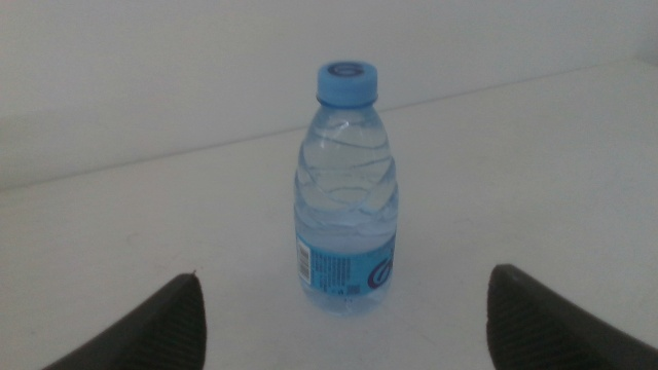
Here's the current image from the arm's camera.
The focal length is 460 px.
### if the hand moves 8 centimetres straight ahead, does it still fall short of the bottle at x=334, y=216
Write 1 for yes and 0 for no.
1

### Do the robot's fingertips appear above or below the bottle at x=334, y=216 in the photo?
below

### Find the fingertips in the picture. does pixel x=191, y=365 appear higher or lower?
lower

